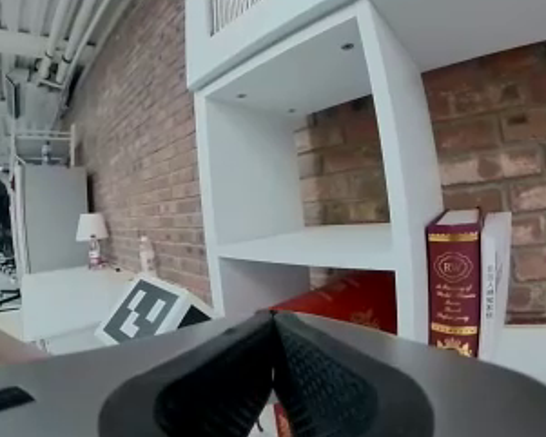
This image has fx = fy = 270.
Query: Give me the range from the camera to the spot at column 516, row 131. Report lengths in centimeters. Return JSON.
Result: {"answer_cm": 34.7}
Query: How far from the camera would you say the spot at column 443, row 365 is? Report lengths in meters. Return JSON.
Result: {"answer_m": 0.070}
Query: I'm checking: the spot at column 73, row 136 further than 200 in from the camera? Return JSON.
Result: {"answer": false}
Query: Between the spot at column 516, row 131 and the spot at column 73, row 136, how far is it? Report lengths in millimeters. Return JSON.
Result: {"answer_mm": 3060}
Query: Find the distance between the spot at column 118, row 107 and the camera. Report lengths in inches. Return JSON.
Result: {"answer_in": 57.9}
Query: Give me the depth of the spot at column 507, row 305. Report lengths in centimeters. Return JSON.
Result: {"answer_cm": 39.0}
